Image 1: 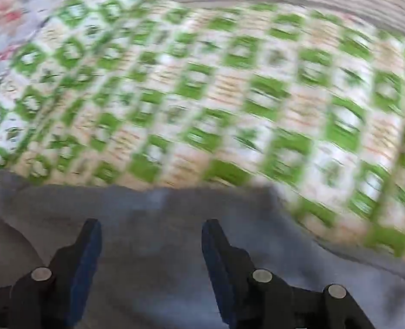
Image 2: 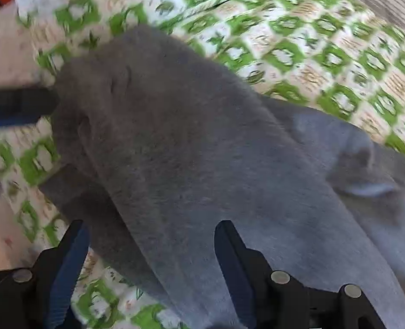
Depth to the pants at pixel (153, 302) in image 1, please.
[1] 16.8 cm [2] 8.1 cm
1
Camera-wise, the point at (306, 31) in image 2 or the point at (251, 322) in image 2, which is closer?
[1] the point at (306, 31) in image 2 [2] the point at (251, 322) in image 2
2
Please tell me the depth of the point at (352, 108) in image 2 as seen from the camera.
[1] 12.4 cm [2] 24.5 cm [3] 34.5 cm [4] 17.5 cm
2
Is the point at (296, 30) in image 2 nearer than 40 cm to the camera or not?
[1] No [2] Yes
2
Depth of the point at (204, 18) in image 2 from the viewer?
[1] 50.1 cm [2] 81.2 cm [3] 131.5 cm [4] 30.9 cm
4
